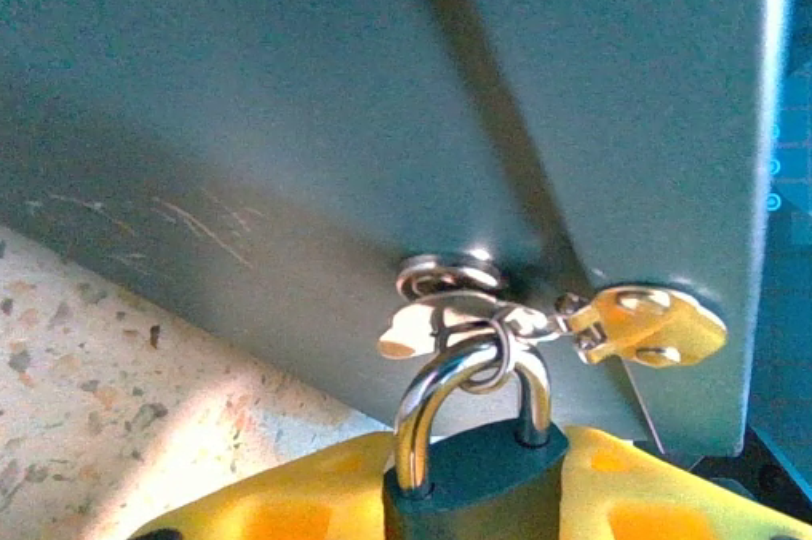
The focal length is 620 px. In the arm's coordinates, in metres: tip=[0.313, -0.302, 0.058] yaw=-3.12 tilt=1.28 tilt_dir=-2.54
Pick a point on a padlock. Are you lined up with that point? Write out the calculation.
Padlock: pixel (473, 520)
Spot straight below the gripper: (225, 437)
Gap right in the image ≈ -0.017 m, ignoring height (the point only appears right of the landing spot because of the viewpoint)
Gap up in the image ≈ -0.002 m
Image right, in the arm's axes = (cos(yaw), sin(yaw)) = (cos(-3.12), sin(-3.12)) = (-1.000, -0.022)
Image up, in the arm's axes = (-sin(yaw), cos(yaw)) = (0.022, -1.000)
Move = gap right × image right + gap up × image up = -0.017 × (-1.000, -0.022) + (-0.002) × (0.022, -1.000) = (0.017, 0.002) m
New position = tip + move = (0.313, -0.302) + (0.017, 0.002) = (0.330, -0.300) m
Distance to move = √(0.017² + 0.002²) = 0.017 m
Lined up (within 0.02 m)? 0.017 < 0.02, so yes
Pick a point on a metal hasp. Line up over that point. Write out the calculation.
Metal hasp: pixel (643, 328)
Spot straight below the gripper: (225, 437)
Gap right in the image ≈ -0.015 m, ignoring height (the point only appears right of the landing spot because of the viewpoint)
Gap up in the image ≈ 0.022 m
Image right, in the arm's axes = (cos(yaw), sin(yaw)) = (cos(-3.12), sin(-3.12)) = (-1.000, -0.022)
Image up, in the arm's axes = (-sin(yaw), cos(yaw)) = (0.022, -1.000)
Move = gap right × image right + gap up × image up = -0.015 × (-1.000, -0.022) + 0.022 × (0.022, -1.000) = (0.015, -0.022) m
New position = tip + move = (0.313, -0.302) + (0.015, -0.022) = (0.328, -0.324) m
Distance to move = √(0.015² + (-0.022)²) = 0.027 m
Already lined up (within 0.02 m)? 0.027 ≥ 0.02, so no
